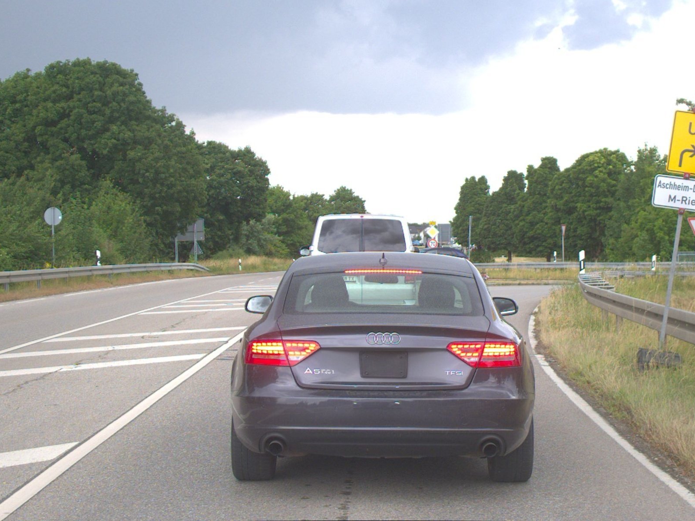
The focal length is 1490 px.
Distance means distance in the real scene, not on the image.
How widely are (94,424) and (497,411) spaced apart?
4940mm

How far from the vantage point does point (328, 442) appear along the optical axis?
313 inches

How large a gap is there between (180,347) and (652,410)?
10.1 metres

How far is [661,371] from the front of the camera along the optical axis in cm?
1430

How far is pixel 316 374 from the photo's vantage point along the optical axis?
805 centimetres

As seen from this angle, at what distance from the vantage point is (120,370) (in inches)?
665

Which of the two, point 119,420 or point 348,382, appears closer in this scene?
point 348,382

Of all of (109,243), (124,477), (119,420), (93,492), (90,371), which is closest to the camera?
(93,492)

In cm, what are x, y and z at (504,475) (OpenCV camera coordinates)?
(95, 129, 898)

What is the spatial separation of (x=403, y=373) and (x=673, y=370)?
21.7 feet

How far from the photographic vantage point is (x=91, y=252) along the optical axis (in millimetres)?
58803

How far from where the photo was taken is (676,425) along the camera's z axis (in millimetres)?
10888

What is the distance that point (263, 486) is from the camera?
27.5 ft

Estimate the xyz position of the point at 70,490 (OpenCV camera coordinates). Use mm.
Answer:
(-1660, 1370, 8949)

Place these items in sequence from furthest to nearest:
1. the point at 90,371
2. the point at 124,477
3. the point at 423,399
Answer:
the point at 90,371 > the point at 124,477 > the point at 423,399

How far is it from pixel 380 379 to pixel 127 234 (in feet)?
207

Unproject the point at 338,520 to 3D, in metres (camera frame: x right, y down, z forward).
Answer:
(-0.05, 1.39, 7.97)

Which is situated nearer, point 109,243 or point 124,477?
point 124,477

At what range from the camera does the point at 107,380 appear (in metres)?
15.7

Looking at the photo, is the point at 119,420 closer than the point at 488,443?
No

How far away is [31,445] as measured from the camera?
10.7 m

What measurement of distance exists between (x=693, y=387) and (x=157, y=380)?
5.65 meters

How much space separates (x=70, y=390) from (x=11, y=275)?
994 inches
